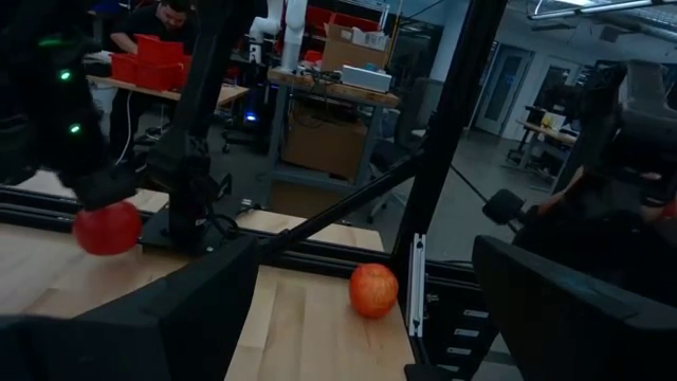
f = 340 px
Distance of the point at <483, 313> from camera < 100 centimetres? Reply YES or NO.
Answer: YES
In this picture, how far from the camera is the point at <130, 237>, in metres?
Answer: 0.480 metres
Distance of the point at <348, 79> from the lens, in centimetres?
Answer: 205.6 centimetres
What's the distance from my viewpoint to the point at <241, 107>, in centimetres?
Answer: 336.2 centimetres
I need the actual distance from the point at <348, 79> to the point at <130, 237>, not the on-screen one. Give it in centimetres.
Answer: 177.6 centimetres
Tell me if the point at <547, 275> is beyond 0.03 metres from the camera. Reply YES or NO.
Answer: YES
